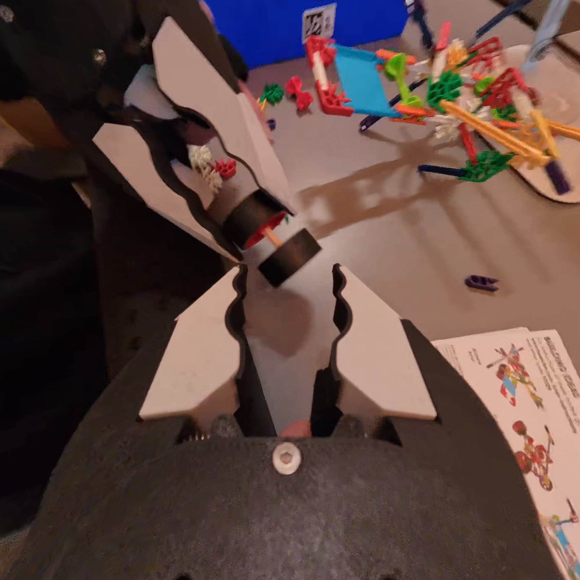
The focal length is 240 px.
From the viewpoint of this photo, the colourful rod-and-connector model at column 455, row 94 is 18 cm away.
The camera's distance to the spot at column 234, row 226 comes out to 15 cm.
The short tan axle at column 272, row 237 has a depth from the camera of 16 cm.
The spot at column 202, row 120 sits 14 cm from the camera.
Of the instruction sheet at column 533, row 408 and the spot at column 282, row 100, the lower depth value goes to the instruction sheet at column 533, row 408.
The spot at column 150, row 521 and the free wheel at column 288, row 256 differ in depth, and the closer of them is the spot at column 150, row 521.
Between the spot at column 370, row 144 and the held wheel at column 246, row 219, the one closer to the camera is the held wheel at column 246, row 219.
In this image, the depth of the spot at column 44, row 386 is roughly 22 cm.
